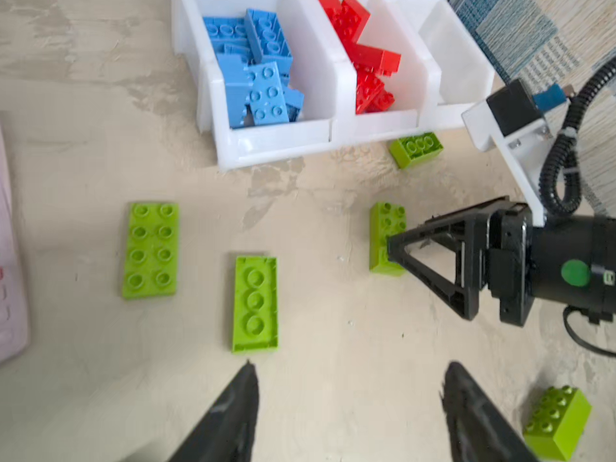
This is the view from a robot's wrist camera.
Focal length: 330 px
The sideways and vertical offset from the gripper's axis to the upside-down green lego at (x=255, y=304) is 0.069 metres left and 0.094 metres down.
